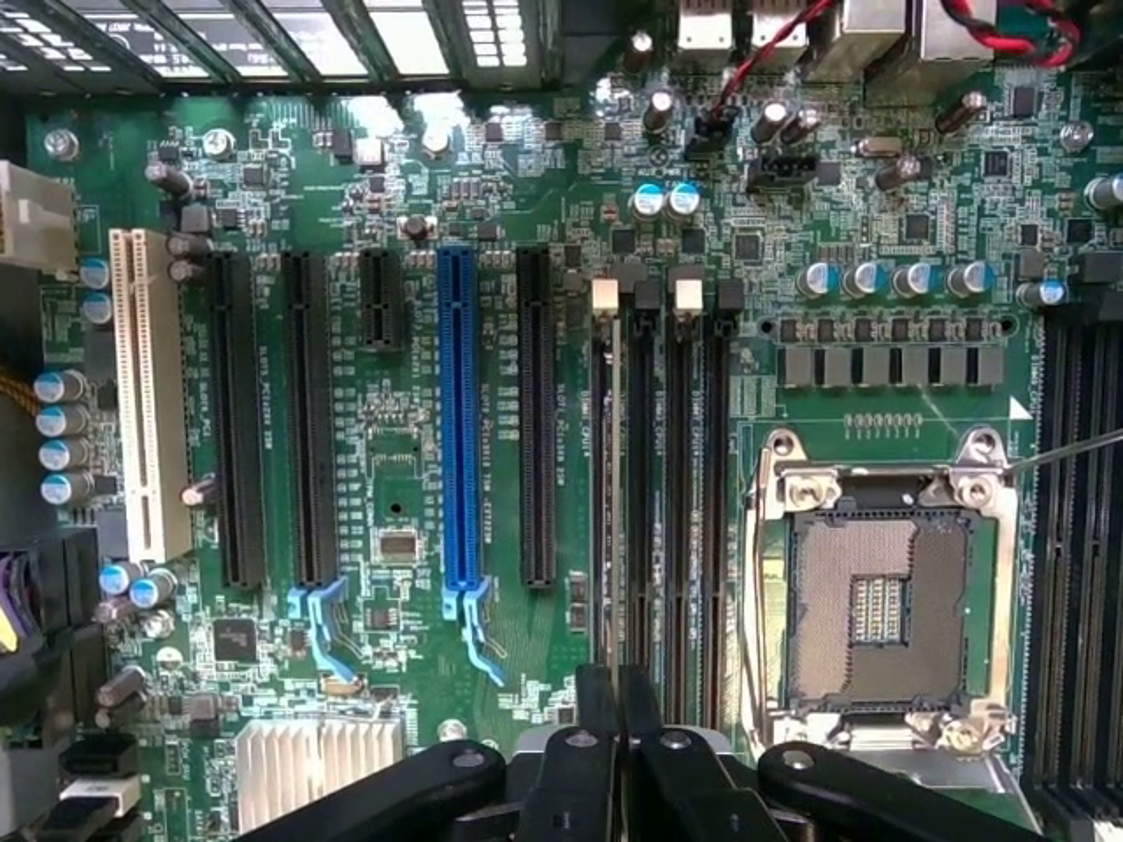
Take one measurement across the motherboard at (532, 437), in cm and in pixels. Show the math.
Physical size ≈ 27.1 cm
Edges: (44, 446), (1037, 429)
Apparent size = √((1037 − 44)² + (446 − 429)²) = 993 px
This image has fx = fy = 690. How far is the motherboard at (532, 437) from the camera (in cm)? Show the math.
Depth = focal length × physical size / apparent size = 690 × 27.1 / 993 = 18.8 cm
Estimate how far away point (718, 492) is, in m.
0.192
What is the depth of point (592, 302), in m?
0.188
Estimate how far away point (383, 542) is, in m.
0.195
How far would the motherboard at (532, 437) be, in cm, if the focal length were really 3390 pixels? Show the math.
Depth = focal length × physical size / apparent size = 3390 × 27.1 / 993 = 92.5 cm
